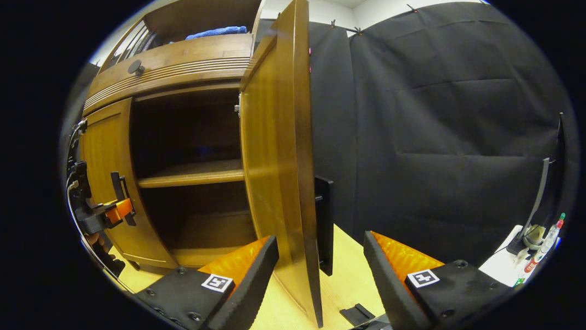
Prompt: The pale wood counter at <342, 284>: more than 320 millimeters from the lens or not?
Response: Yes

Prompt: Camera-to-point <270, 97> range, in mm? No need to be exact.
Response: 155

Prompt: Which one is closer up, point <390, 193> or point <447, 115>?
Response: point <447, 115>

